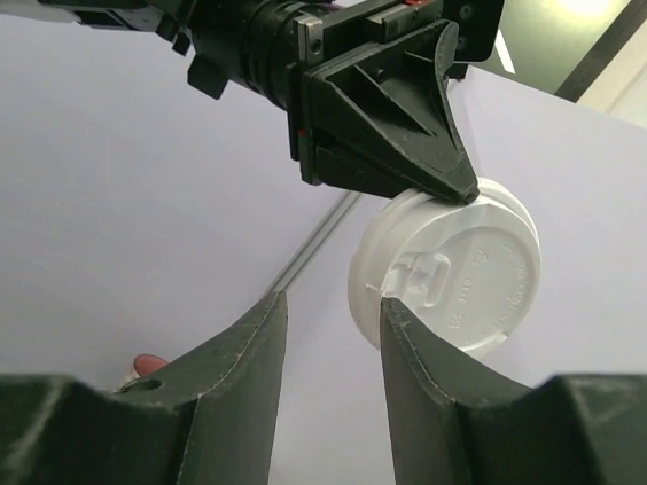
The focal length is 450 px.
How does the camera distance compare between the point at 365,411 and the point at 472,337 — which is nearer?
the point at 472,337

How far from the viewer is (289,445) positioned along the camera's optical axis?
853mm

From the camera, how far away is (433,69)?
0.214m

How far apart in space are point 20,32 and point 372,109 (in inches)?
22.21

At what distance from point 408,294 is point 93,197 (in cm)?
65.8

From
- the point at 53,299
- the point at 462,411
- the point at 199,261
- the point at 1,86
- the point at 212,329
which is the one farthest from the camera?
the point at 212,329

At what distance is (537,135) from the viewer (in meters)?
0.769

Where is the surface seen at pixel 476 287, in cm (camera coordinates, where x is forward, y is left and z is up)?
(18.5, -6.4, -1.9)

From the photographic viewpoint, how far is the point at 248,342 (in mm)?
100

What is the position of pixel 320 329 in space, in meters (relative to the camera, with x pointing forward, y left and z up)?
(0.915, 0.005, -0.178)

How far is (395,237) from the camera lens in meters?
0.170

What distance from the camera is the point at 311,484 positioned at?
31.25 inches

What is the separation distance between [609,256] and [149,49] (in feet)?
2.376

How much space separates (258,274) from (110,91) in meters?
0.458

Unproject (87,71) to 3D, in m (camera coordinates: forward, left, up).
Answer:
(0.615, 0.317, 0.229)

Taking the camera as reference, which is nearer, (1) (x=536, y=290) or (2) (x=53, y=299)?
(1) (x=536, y=290)

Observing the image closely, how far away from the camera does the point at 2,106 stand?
585 mm

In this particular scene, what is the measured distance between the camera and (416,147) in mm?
184

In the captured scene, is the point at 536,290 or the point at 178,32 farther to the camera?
the point at 178,32

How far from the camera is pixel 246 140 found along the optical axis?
0.790 metres

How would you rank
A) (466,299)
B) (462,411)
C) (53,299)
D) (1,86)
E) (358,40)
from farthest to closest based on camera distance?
(53,299) → (1,86) → (358,40) → (466,299) → (462,411)

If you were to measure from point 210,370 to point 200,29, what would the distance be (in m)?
0.246

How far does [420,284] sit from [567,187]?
64.8 centimetres
